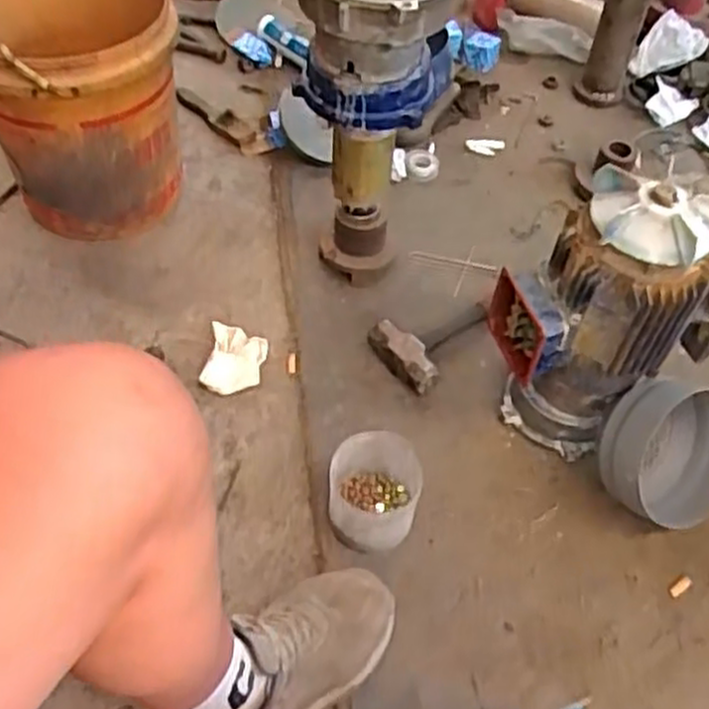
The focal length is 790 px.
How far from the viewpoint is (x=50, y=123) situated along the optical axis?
109.1 cm

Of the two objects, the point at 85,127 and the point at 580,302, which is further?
the point at 85,127

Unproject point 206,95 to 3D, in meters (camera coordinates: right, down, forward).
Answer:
(-0.299, -0.525, 1.588)

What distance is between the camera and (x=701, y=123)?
4.902 feet

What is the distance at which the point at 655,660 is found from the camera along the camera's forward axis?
911mm

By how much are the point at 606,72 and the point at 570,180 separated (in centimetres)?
26.7

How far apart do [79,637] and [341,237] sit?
872 millimetres

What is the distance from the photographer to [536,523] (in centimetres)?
100.6

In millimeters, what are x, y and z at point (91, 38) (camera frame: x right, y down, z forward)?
(-409, -494, 1225)

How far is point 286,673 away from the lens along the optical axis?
76.7 cm

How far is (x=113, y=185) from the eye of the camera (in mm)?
1203

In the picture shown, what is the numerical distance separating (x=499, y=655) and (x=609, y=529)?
0.23 metres

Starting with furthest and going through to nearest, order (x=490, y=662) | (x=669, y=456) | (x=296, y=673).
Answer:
1. (x=669, y=456)
2. (x=490, y=662)
3. (x=296, y=673)

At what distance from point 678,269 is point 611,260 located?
0.07m

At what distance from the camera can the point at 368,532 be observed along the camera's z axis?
3.040ft

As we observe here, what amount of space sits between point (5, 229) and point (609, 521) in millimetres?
1022

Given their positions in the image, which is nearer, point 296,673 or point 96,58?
point 296,673

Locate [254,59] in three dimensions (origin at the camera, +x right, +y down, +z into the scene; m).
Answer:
(-0.204, -0.601, 1.593)

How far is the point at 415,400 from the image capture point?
1.10 metres

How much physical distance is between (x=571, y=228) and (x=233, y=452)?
0.52m

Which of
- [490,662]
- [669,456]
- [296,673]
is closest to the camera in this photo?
[296,673]

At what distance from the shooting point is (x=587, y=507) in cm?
102.6
